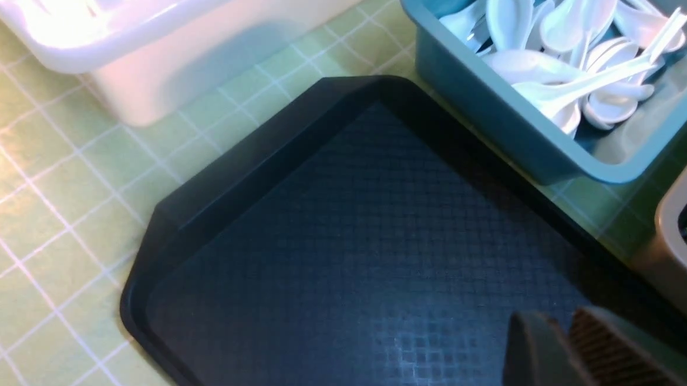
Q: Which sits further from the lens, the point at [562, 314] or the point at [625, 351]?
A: The point at [562, 314]
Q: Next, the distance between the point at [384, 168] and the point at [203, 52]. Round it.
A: Roughly 17 cm
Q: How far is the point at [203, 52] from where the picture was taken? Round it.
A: Roughly 41 cm
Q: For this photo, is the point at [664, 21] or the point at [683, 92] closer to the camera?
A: The point at [683, 92]
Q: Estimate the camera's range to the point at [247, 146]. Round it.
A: Roughly 41 cm
